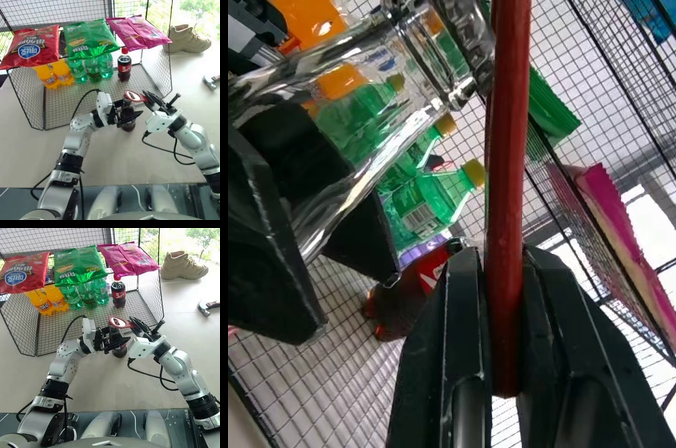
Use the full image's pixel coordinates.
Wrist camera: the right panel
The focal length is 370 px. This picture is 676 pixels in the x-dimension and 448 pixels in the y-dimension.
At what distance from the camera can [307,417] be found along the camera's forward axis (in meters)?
0.213

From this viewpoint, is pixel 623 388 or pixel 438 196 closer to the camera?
pixel 623 388

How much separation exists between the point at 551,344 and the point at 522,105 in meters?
0.045

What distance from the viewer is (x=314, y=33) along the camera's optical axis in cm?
37.3

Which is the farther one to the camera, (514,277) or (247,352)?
(247,352)

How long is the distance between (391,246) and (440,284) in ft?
0.275

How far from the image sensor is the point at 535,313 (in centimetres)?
6.9

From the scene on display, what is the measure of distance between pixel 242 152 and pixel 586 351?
0.219 ft

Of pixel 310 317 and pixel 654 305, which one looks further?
pixel 654 305

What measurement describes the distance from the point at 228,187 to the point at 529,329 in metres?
0.057

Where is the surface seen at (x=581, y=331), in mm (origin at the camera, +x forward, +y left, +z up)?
(64, -23, -19)

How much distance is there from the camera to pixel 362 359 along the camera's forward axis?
29.6 centimetres

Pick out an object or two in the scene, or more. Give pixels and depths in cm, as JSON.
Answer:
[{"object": "red handle", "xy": [507, 187], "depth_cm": 7.1}]

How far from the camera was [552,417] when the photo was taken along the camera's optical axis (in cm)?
6.1

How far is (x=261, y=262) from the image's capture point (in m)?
0.066

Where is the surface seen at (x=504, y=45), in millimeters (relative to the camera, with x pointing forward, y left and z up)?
(71, -10, 35)

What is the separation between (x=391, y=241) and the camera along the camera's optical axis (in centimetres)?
16.1

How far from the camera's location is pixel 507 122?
71mm
